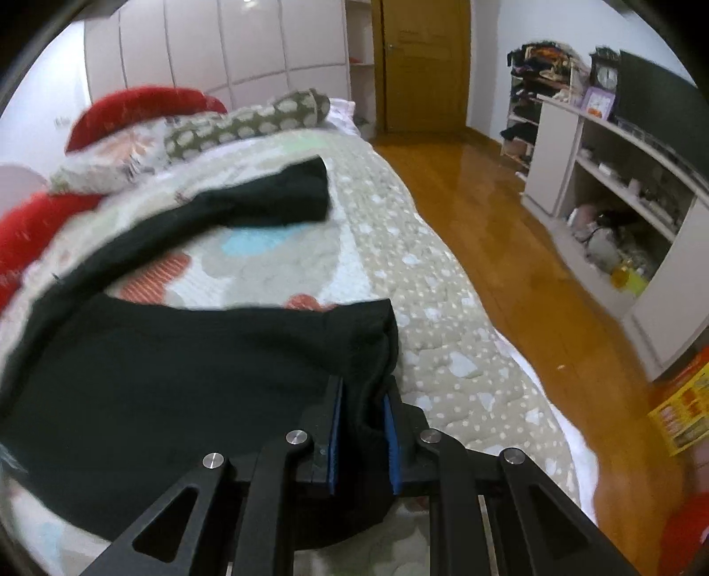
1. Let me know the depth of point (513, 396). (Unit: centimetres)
Around 13.5 centimetres
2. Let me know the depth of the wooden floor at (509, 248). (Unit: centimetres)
Around 105.7 centimetres
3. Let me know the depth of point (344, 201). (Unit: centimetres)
Around 24.9 centimetres
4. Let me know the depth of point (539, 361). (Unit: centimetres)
Around 70.9 centimetres
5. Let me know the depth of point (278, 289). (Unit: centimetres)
Around 18.5 centimetres
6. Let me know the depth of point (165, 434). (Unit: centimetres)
Around 11.1 centimetres
